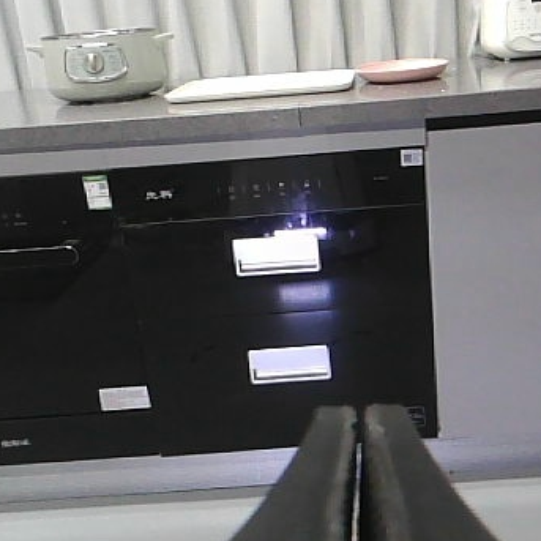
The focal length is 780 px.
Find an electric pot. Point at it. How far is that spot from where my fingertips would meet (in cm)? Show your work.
Where the fingertips would meet: at (360, 464), depth ≈ 12.0 cm
Electric pot: at (117, 63), depth ≈ 160.0 cm
Forward = object depth − fingertip depth = 160.0 − 12.0 = 148.0 cm
Right of the fingertips ≈ -49.3 cm
Down from the fingertips ≈ -44.9 cm
Total distance = √(forward² + right² + down²) = √(148.0² + (-49.3)² + (-44.9)²) = 162.3 cm
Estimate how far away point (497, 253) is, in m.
1.50
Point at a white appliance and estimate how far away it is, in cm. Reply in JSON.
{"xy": [527, 18], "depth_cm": 175.0}
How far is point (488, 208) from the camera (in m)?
1.47
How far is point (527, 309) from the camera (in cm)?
154.7
